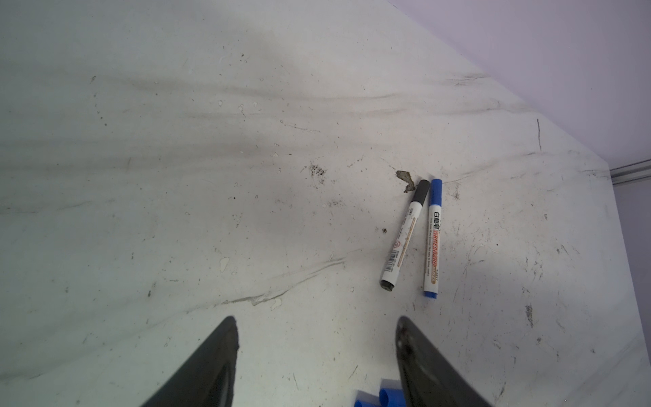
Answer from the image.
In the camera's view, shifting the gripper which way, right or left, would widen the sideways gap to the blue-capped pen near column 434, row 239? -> left
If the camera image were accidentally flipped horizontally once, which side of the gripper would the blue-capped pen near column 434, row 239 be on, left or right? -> left
